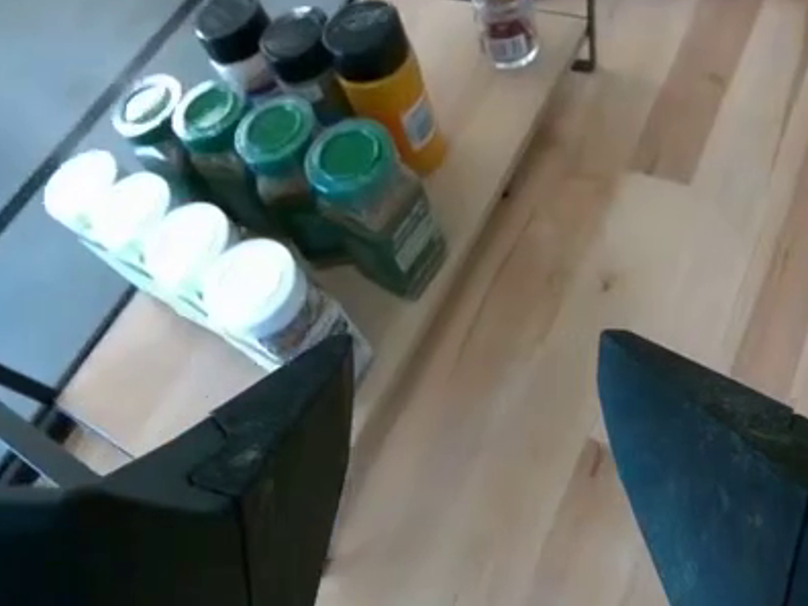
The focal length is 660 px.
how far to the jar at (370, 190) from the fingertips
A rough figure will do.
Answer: 21cm.
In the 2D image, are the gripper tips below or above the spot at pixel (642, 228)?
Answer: Below.
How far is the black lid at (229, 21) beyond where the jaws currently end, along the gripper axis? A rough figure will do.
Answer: 32cm.
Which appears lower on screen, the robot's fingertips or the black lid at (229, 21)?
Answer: The robot's fingertips.
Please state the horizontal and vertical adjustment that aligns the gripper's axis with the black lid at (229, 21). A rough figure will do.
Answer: Left 12cm and up 5cm.
